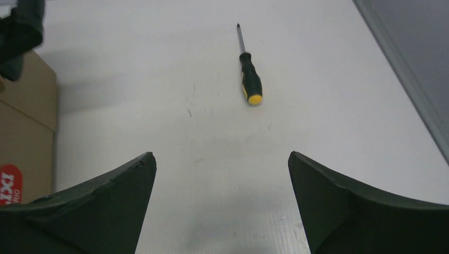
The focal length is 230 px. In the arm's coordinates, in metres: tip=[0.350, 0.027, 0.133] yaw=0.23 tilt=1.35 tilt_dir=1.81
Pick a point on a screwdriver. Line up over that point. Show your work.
Screwdriver: at (251, 84)
Going straight down, the gripper lands at: (230, 193)
Gap right in the image ≈ 0.031 m
Gap up in the image ≈ 0.131 m
Image right, in the arm's axes = (cos(yaw), sin(yaw)) = (cos(0.23), sin(0.23)) = (0.974, 0.228)
Image up, in the arm's axes = (-sin(yaw), cos(yaw)) = (-0.228, 0.974)
Move = gap right × image right + gap up × image up = 0.031 × (0.974, 0.228) + 0.131 × (-0.228, 0.974) = (0.000, 0.135) m
New position = tip + move = (0.350, 0.027) + (0.000, 0.135) = (0.350, 0.162) m
Distance to move = √(0.000² + 0.135²) = 0.135 m
Lined up to begin with (within 0.02 m)? 0.135 ≥ 0.02, so no
